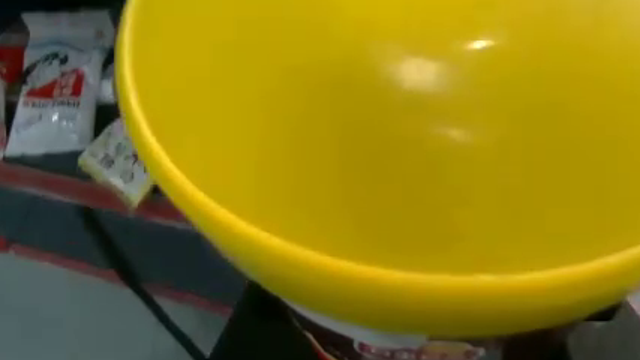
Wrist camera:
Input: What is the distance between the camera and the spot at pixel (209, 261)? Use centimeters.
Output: Approximately 104.4 centimeters.
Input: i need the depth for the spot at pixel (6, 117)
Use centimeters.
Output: Approximately 78.6 centimeters.
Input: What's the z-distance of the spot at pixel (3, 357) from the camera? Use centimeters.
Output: Maybe 116.5 centimeters.
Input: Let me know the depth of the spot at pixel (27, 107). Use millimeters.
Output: It's 738 millimeters away.
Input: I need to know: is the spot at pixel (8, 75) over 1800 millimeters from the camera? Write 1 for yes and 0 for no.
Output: 0
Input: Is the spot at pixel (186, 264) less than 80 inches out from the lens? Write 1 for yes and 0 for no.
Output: 1
